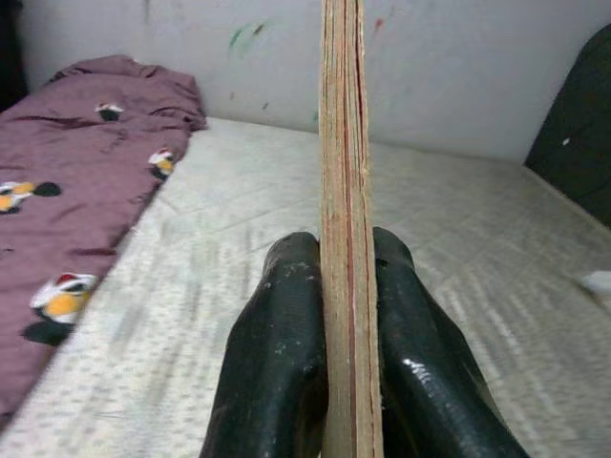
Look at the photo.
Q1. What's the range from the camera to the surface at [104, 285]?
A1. About 60.9 centimetres from the camera.

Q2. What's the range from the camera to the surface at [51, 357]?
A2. About 49.0 centimetres from the camera.

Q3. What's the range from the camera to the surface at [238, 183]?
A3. About 96.8 centimetres from the camera.

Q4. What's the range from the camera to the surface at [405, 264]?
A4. About 7.9 centimetres from the camera.

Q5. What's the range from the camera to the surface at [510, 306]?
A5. About 74.1 centimetres from the camera.

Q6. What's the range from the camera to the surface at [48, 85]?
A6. About 114.2 centimetres from the camera.

